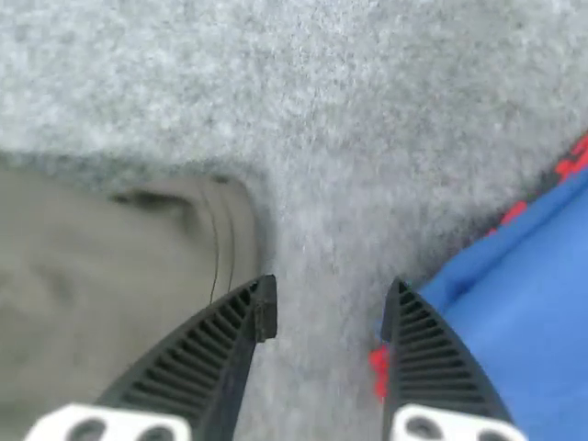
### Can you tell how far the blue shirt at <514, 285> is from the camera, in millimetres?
172 millimetres.

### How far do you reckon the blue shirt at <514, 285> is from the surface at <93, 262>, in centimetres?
18.7 centimetres.

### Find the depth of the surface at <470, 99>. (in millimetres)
195 millimetres.

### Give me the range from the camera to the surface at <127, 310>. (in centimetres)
20.0 centimetres.

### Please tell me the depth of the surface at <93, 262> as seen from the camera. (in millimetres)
195 millimetres.

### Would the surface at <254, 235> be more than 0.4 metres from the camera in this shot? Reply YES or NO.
NO.

